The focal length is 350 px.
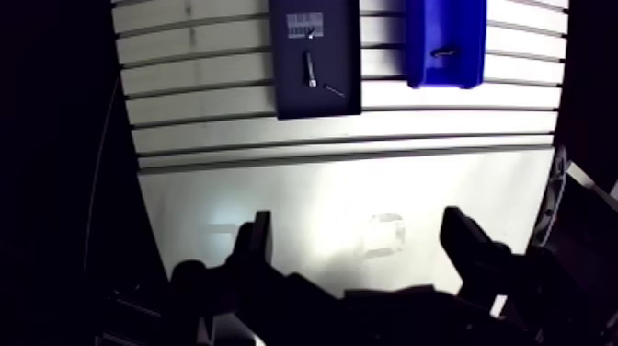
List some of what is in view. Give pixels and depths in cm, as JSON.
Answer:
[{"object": "thinner fastener", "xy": [334, 90], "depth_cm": 51.4}, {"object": "bolt", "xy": [310, 71], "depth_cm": 49.3}, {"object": "pale label", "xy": [304, 22], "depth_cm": 47.0}]

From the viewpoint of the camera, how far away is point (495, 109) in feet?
1.821

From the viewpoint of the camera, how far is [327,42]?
1.591 feet

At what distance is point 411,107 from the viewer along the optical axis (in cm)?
54.7

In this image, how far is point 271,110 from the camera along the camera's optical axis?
20.92 inches

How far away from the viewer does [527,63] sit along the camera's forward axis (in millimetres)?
511

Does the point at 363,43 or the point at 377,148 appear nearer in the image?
the point at 363,43

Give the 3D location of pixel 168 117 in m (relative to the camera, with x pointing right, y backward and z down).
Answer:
(-0.199, -0.524, -0.093)

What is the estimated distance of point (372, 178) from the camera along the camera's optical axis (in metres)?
0.580

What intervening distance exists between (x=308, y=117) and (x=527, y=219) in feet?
1.764

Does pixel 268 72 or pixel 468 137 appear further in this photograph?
pixel 468 137

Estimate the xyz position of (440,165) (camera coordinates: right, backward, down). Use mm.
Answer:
(250, -577, -20)

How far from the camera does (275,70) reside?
486 mm

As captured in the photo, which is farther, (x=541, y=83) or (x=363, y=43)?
(x=541, y=83)

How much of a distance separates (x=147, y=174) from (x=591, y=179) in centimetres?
257.9

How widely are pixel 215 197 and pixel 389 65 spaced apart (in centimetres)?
35.1

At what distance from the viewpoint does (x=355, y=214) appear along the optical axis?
61.0cm

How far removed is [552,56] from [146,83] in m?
0.717
